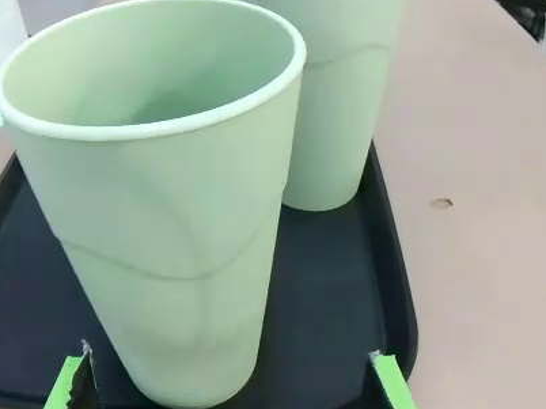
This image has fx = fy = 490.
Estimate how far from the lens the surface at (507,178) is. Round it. about 35 centimeters
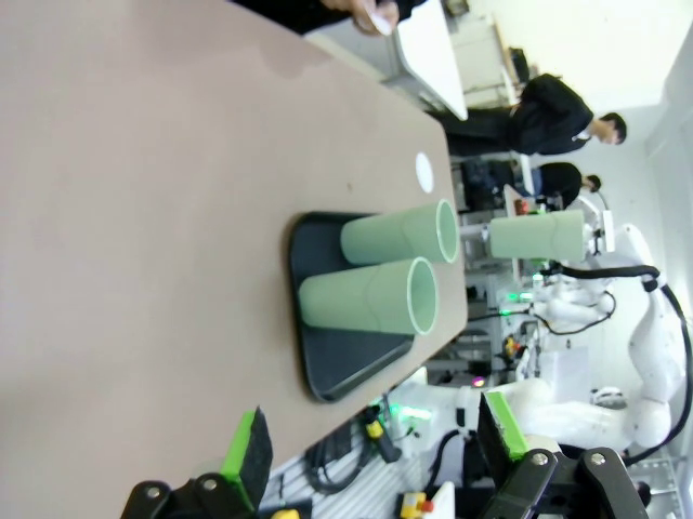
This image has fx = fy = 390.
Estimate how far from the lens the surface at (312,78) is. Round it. about 66 centimeters
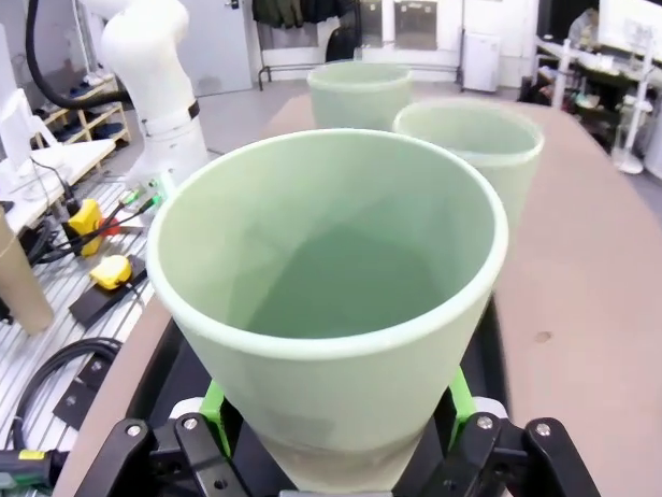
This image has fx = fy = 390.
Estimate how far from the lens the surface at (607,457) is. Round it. about 20 centimeters
